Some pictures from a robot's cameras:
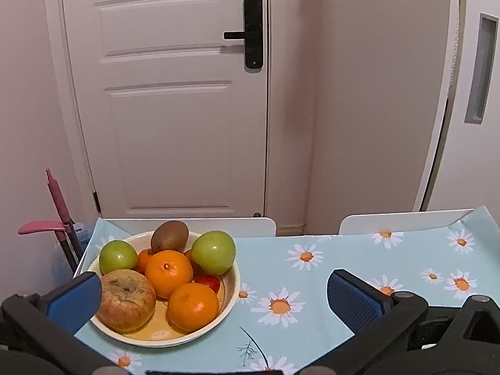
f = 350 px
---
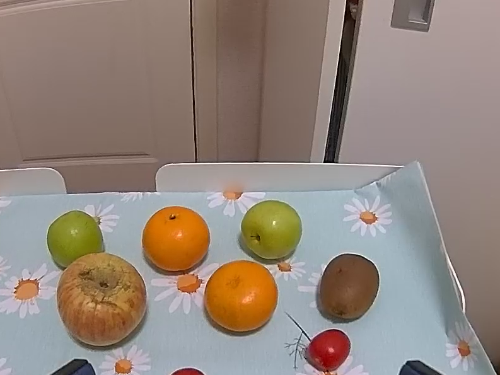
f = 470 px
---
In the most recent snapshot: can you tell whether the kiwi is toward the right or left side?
right
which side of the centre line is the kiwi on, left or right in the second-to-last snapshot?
left
